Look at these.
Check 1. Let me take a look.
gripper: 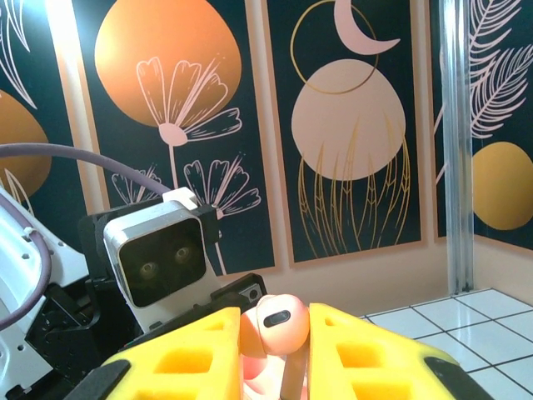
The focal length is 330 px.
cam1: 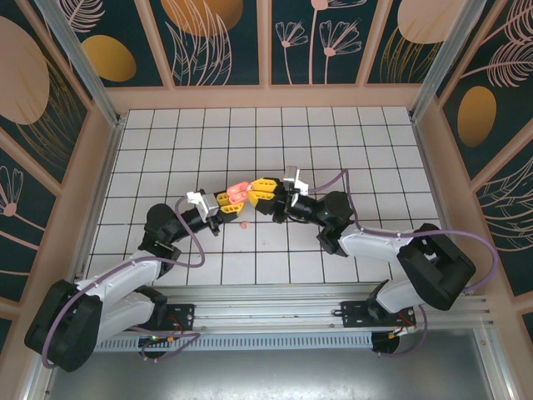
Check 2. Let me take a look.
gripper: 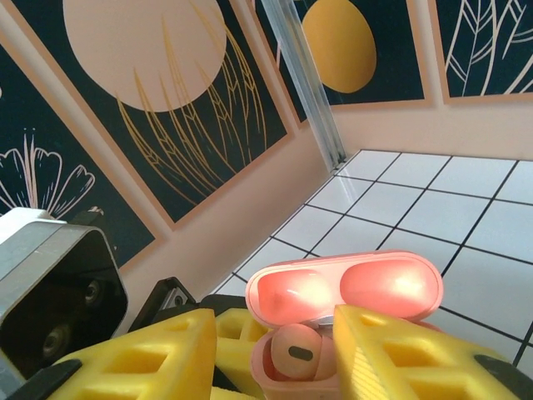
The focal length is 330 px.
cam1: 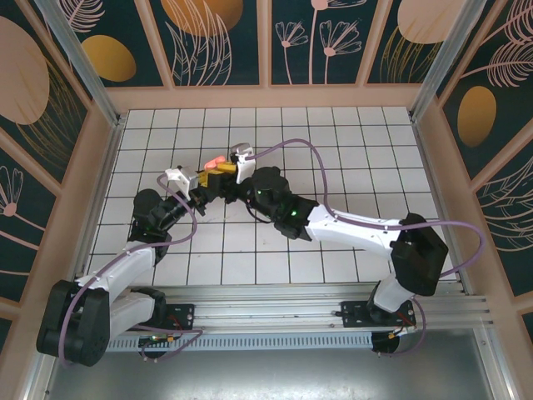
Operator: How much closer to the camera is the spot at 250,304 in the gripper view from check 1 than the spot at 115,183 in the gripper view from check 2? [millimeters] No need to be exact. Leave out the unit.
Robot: 345
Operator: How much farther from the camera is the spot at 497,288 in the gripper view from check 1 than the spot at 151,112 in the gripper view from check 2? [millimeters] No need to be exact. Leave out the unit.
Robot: 166
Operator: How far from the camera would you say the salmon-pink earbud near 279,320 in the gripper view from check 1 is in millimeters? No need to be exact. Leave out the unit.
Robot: 85
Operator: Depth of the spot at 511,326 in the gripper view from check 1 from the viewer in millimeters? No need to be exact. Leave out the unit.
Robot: 574
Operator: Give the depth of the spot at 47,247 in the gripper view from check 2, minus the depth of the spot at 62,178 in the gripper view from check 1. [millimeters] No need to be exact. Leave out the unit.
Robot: -519
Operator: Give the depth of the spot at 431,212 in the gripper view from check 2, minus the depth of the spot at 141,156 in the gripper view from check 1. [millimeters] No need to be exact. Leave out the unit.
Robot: -125
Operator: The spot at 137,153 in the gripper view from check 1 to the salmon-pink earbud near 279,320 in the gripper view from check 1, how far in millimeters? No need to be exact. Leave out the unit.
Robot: 610
